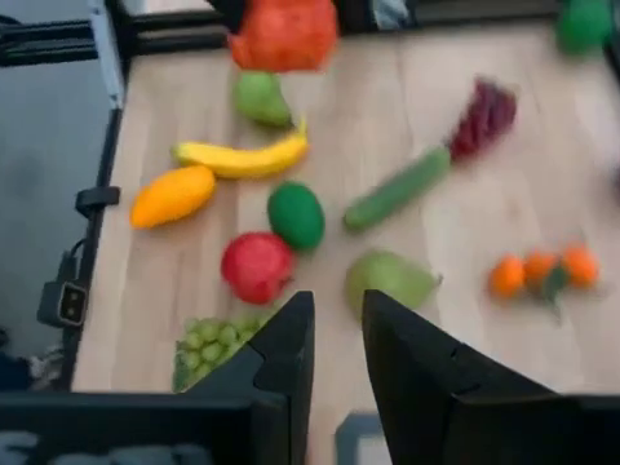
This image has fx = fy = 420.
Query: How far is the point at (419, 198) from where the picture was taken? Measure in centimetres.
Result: 54.1 cm
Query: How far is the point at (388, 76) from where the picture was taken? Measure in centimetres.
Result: 62.8 cm
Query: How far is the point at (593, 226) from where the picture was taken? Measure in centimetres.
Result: 51.4 cm
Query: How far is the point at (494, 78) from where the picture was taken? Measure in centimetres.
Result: 61.7 cm
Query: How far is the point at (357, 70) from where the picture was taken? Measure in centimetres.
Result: 63.6 cm
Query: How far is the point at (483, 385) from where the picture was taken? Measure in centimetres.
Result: 6.0 cm
